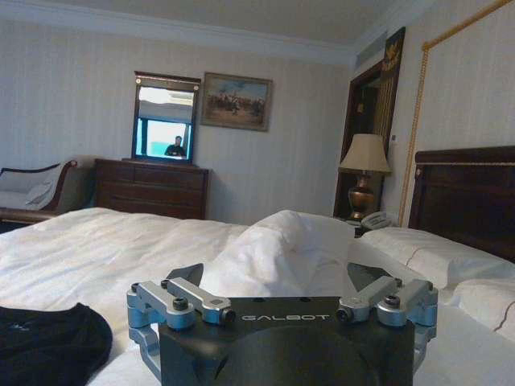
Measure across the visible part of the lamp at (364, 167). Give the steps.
Real size ≈ 55.2 cm
Edge pixels: (358, 134), (371, 202)
Size in pixels = √((371 - 358)² + (202 - 134)²) = 69 px
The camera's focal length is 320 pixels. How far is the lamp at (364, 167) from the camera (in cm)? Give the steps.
Depth = focal length × real size / size in pixels = 320 × 55.2 / 69 = 256.0 cm
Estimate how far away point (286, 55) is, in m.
3.613
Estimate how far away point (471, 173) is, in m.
1.648
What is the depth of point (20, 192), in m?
3.319
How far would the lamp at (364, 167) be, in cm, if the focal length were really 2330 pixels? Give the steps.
Depth = focal length × real size / size in pixels = 2330 × 55.2 / 69 = 1864.0 cm
